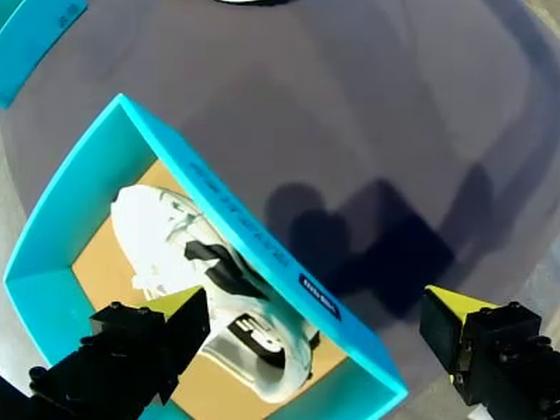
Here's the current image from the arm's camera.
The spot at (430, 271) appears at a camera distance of 33.6cm.
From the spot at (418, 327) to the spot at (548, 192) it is 28.9cm.
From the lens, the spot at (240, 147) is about 36.7cm away.
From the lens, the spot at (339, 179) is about 35.3cm away.
